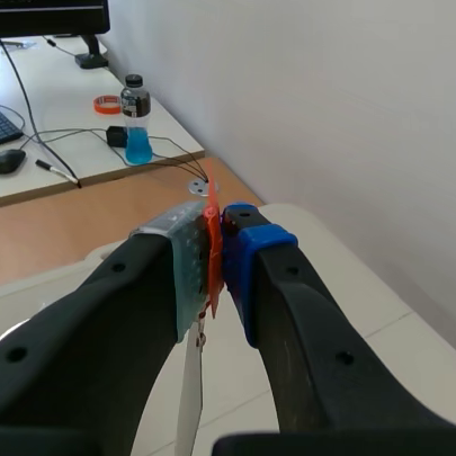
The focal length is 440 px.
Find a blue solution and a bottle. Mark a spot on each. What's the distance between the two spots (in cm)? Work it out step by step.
Blue solution: at (137, 152), depth ≈ 112.9 cm
Bottle: at (135, 101), depth ≈ 103.4 cm
Difference in the image plane ≈ 10.9 cm
Depth difference = 112.9 - 103.4 = 9.5 cm
Distance = √(difference in the image plane² + depth difference²) = √(10.9² + 9.5²) = 14.5 cm
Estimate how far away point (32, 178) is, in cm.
104.1
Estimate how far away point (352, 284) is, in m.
0.599
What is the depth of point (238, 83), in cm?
102.9
